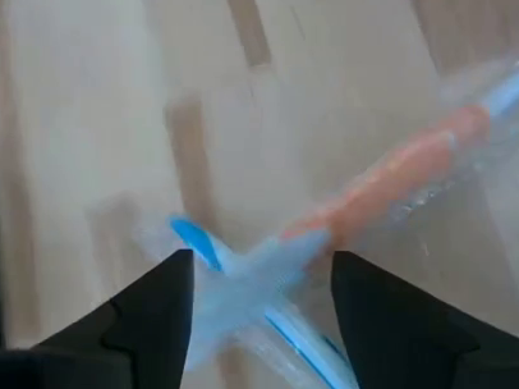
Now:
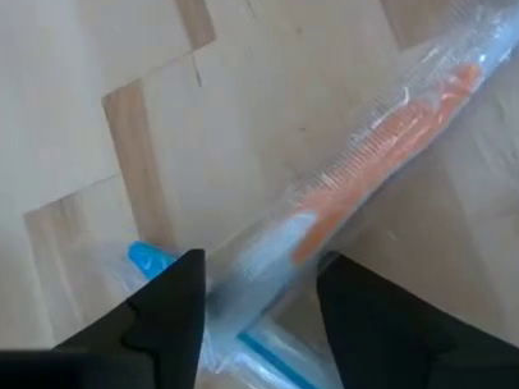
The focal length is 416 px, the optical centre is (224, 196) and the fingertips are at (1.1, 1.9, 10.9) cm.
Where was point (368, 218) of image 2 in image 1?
[404, 229]
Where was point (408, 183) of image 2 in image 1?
[446, 201]
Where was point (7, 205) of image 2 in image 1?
[73, 201]
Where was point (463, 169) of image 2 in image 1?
[499, 193]
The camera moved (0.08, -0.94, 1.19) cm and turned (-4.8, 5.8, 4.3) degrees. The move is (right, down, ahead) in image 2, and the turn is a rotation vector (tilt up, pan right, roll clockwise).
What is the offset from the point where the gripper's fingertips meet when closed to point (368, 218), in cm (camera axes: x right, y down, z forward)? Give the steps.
Match in image 1: (404, 229)
Lens distortion: small
With the camera's turn undone = (404, 229) rotated by (4.8, -5.8, -4.3) degrees = (356, 182)
Parallax in y = 182 - 218 = -36 px
Pixels from centre = 182 - 196 = -14 px
Depth = (focal length × move down - pixels from centre × move ahead) / parallax = (416 × (-0.94) - (-14) × 1.19) / (-36) = (-391.04 - (-16.66)) / (-36) = -374.38 / (-36) = 10.4 cm
Right of the camera = (x - centre x) × depth / focal length = (368 - 224) × 10.4 / 416 = 3.6 cm
Down from the camera = (y - centre y) × depth / focal length = (218 - 196) × 10.4 / 416 = 0.6 cm
From the fingertips = (right, down, depth) - fingertips = (3.6, 0.6, 10.4) - (1.1, 1.9, 10.9) = (2.5, -1.3, -0.5) cm
Would the fingertips close on that exact spot? maybe
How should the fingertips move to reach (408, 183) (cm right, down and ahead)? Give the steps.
Match in image 1: (446, 201)
Lens distortion: small
With the camera's turn undone = (446, 201) rotated by (4.8, -5.8, -4.3) degrees = (394, 152)
Parallax in y = 152 - 183 = -31 px
Pixels from centre = 152 - 196 = -44 px
Depth = (focal length × move down - pixels from centre × move ahead) / parallax = (416 × (-0.94) - (-44) × 1.19) / (-31) = (-391.04 - (-52.36)) / (-31) = -338.68 / (-31) = 10.9 cm
Right of the camera = (x - centre x) × depth / focal length = (408 - 224) × 10.9 / 416 = 4.8 cm
Down from the camera = (y - centre y) × depth / focal length = (183 - 196) × 10.9 / 416 = -0.3 cm
From the fingertips = (right, down, depth) - fingertips = (4.8, -0.3, 10.9) - (1.1, 1.9, 10.9) = (3.7, -2.2, 0.0) cm
Would the fingertips close on that exact spot? no
